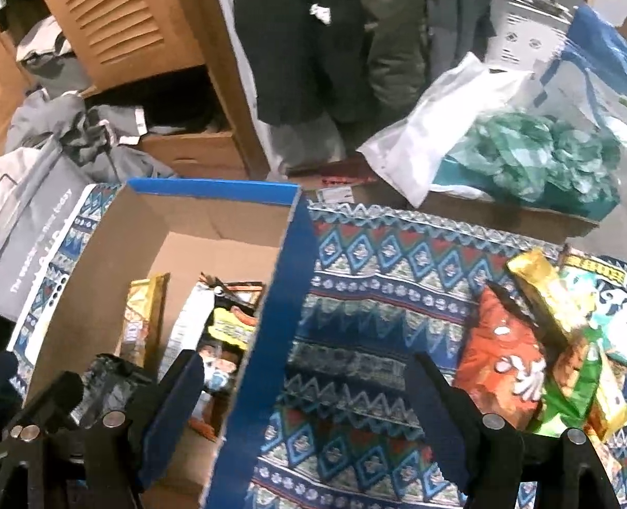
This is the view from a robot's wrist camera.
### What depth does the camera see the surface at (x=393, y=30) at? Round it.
33 centimeters

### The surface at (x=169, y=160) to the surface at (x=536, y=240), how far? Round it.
93 centimeters

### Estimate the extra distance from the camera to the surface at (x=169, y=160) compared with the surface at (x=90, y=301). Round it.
58 centimeters

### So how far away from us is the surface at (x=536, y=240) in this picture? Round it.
31 centimeters

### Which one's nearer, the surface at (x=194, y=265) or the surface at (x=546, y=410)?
the surface at (x=546, y=410)

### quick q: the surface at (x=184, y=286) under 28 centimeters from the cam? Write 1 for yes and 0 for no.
0

